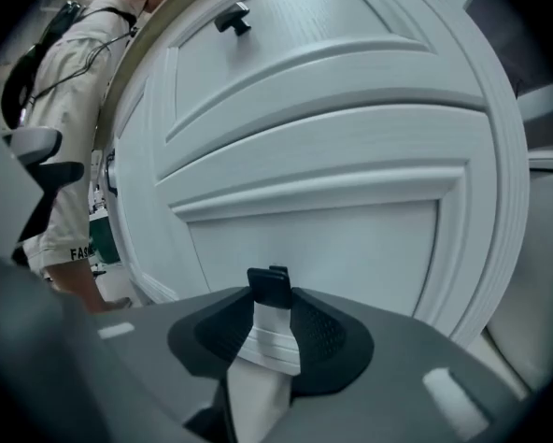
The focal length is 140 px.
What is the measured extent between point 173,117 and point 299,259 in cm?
16.0

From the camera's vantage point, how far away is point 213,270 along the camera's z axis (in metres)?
0.115

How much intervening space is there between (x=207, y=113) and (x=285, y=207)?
0.082m

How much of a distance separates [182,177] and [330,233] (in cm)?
11.2

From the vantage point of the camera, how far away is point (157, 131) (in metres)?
0.106

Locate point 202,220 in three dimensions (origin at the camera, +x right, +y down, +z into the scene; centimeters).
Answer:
(-5.9, -0.1, 10.3)

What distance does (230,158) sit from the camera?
7.4 centimetres

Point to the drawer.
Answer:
(346, 254)

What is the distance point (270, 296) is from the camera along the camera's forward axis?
101 mm

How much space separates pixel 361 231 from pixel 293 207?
0.115 feet

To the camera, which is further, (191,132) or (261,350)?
(261,350)

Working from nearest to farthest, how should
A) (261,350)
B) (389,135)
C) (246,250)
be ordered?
(389,135), (246,250), (261,350)

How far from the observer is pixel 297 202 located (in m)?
0.068

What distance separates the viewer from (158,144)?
0.108 meters

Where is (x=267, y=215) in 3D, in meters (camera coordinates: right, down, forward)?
(-0.005, -0.003, 0.080)

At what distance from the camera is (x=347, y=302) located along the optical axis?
0.239ft

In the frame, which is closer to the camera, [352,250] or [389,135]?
[389,135]

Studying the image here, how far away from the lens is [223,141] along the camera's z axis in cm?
7.6
